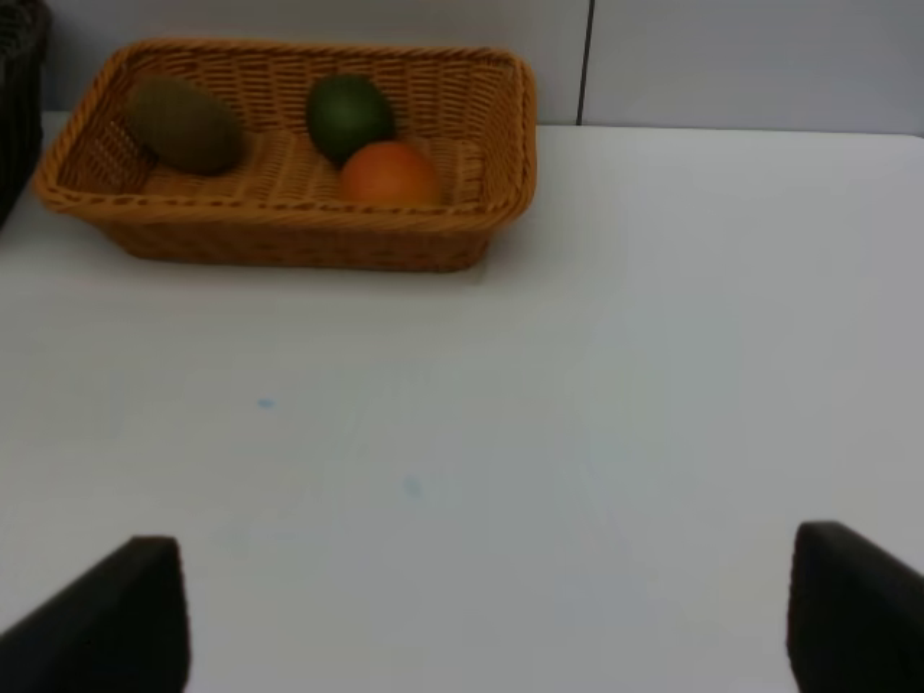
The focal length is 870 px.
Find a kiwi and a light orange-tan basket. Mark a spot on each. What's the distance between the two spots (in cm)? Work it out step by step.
Kiwi: at (182, 126), depth ≈ 57.6 cm
Light orange-tan basket: at (290, 217), depth ≈ 48.9 cm
Offset in the image plane ≈ 11.4 cm
Depth offset = 57.6 - 48.9 = 8.7 cm
Total distance = sqrt(offset in the image plane^2 + depth offset^2) = sqrt(11.4^2 + 8.7^2) = 14.3 cm
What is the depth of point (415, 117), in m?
0.638
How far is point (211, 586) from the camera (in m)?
0.408
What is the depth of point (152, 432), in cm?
47.2
